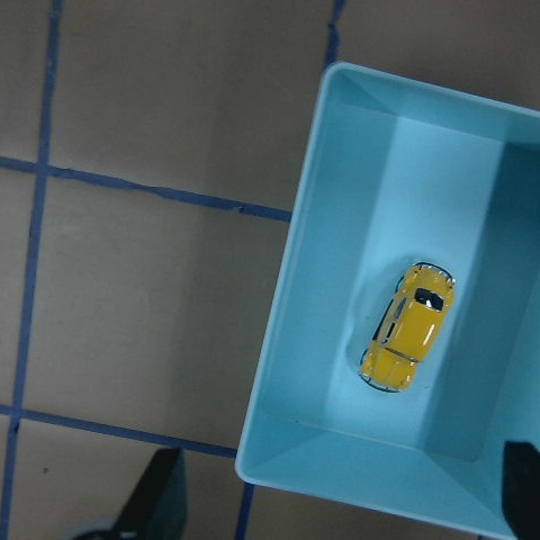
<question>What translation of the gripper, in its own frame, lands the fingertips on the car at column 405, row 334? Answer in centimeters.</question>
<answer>7.6 to the right, 2.9 down, 28.6 forward</answer>
